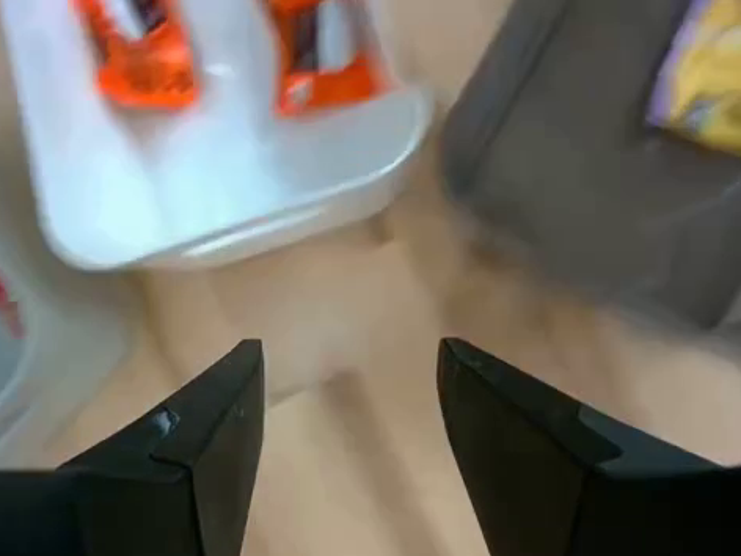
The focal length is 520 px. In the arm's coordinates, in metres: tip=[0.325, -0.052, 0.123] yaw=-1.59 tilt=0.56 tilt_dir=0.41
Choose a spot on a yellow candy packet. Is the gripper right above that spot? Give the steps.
Yellow candy packet: pixel (735, 99)
Spot straight below the gripper: (411, 360)
Gap right in the image ≈ 0.131 m
Gap up in the image ≈ 0.104 m
Image right, in the arm's axes = (cos(yaw), sin(yaw)) = (cos(-1.59), sin(-1.59)) = (-0.019, -1.000)
Image up, in the arm's axes = (-sin(yaw), cos(yaw)) = (1.000, -0.019)
Move = gap right × image right + gap up × image up = 0.131 × (-0.019, -1.000) + 0.104 × (1.000, -0.019) = (0.102, -0.133) m
Target = tip + move = (0.325, -0.052) + (0.102, -0.133) = (0.427, -0.185) m
Distance to move = √(0.102² + (-0.133)²) = 0.168 m
Lined up (within 0.02 m)? 0.168 ≥ 0.02, so no
